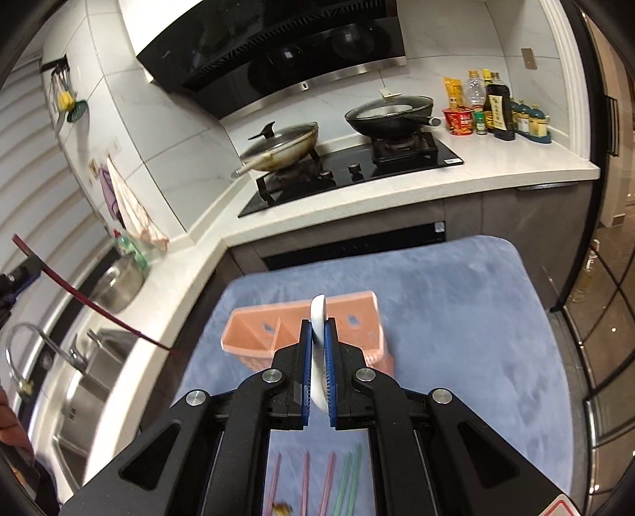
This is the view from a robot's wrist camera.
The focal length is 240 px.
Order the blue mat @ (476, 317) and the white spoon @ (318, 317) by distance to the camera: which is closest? white spoon
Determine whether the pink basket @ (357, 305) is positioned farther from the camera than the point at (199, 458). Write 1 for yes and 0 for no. 1
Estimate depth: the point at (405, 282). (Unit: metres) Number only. 0.431
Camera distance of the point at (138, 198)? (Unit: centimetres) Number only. 69.4
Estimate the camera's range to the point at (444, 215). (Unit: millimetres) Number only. 608
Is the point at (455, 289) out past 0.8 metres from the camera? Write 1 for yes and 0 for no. 0
